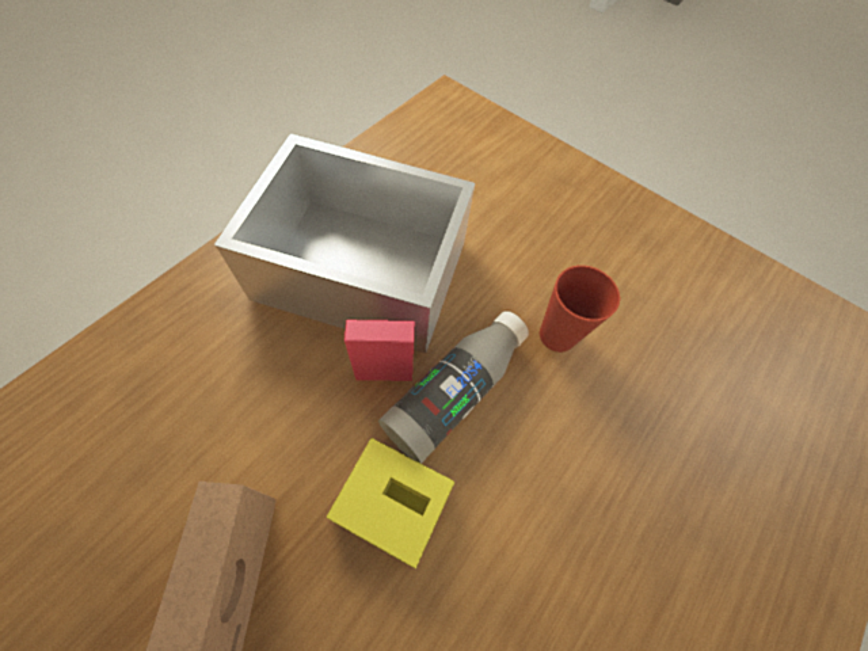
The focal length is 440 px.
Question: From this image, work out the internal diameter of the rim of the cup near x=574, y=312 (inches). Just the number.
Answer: 1.9

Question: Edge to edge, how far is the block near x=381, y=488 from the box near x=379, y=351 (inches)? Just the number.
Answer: 2.2

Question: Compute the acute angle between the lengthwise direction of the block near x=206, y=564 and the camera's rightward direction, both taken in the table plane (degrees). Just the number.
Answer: 86

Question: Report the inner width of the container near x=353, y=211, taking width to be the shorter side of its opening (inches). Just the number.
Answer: 4.5

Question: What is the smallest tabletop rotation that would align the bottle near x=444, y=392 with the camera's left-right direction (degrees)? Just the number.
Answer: 47

